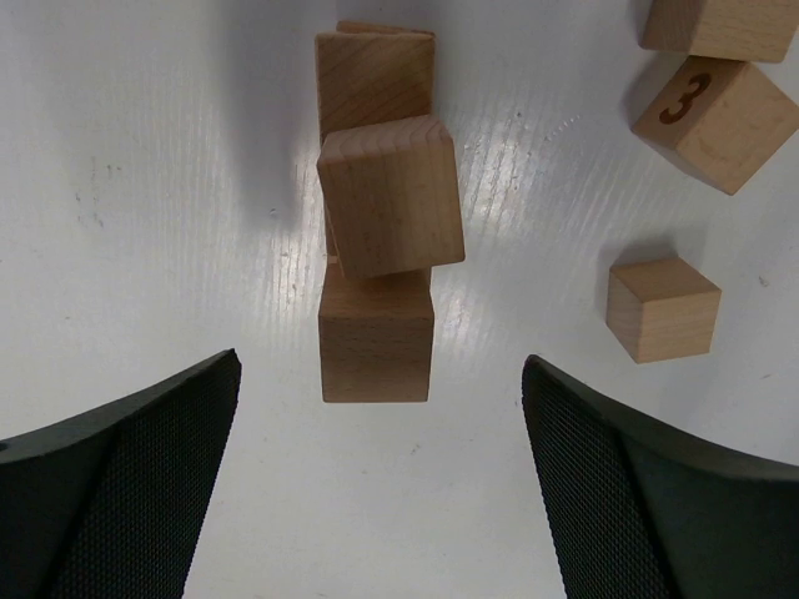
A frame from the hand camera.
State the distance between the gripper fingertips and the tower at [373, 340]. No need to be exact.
0.02 metres from the fingertips.

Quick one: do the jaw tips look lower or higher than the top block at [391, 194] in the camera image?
The jaw tips are lower in the camera image.

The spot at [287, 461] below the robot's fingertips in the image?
Yep.

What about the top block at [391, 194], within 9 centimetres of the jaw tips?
Yep

